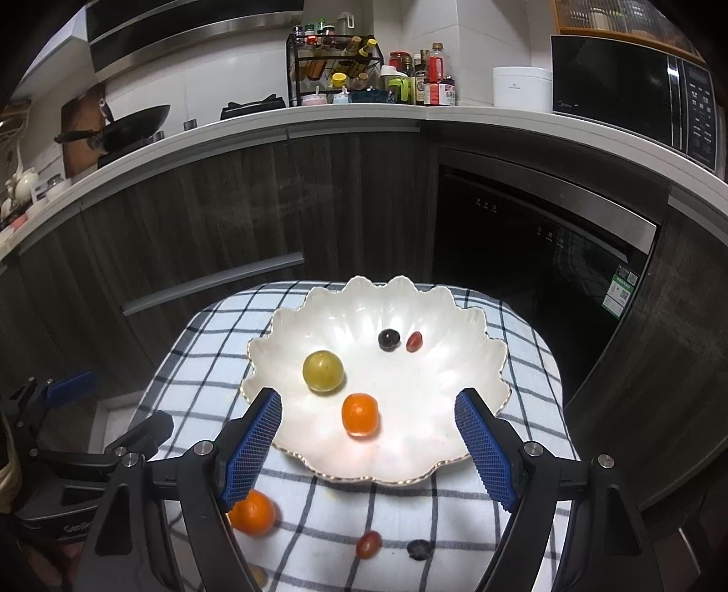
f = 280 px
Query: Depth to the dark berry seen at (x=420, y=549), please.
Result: about 17.2 centimeters
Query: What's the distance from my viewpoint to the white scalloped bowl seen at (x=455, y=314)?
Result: about 35.4 centimeters
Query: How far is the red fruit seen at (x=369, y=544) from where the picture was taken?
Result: about 17.7 centimeters
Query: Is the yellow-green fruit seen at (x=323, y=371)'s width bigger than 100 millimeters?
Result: no
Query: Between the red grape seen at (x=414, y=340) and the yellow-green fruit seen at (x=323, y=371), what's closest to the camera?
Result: the yellow-green fruit
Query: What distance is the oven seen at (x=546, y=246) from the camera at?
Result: about 46.2 centimeters
